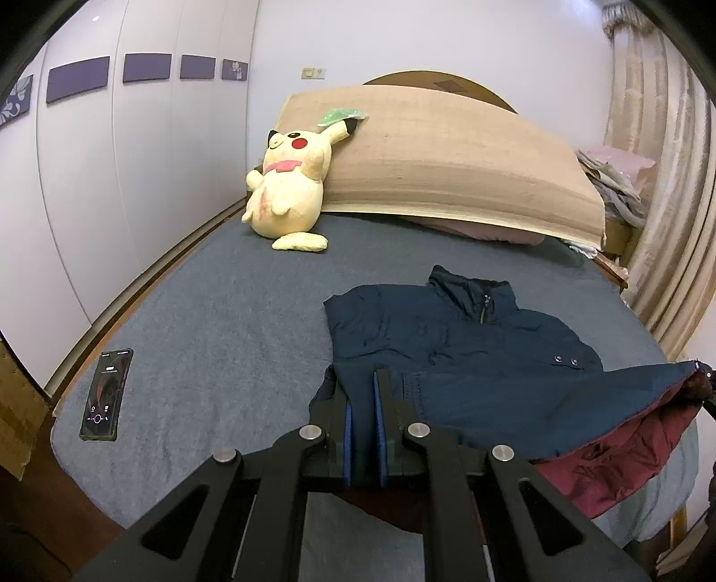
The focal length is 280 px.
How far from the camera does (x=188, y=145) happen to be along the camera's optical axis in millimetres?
1048

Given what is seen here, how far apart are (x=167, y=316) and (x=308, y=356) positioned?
259 millimetres

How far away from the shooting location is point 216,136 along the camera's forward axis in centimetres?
124.7

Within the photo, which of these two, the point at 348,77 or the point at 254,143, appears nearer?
the point at 348,77

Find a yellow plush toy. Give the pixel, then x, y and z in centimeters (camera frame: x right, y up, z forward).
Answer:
(290, 179), at (-14.5, 28.1, 54.8)

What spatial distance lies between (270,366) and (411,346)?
18.7cm

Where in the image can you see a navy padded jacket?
(470, 358)

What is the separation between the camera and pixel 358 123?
0.667 m

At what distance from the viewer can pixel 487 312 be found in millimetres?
430

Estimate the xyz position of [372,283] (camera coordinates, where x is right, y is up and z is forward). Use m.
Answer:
(0.029, 0.044, 0.513)

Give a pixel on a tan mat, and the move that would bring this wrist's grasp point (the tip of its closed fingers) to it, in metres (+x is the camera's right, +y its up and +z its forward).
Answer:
(447, 152), offset (0.247, 0.451, 0.498)

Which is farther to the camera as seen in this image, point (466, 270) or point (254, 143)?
point (254, 143)

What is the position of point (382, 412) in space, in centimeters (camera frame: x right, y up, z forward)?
(0.9, -3.7, 9.0)

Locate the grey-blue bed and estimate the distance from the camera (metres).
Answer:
(214, 323), 0.386 metres

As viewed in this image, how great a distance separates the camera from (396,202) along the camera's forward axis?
27.96 inches

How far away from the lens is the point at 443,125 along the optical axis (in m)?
0.648

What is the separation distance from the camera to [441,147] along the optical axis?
24.91 inches

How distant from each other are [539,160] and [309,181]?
69.4 cm

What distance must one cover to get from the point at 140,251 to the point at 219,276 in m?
0.866

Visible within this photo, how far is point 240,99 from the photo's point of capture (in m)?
1.318

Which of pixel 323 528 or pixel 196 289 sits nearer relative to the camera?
pixel 323 528

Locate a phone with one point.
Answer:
(104, 394)
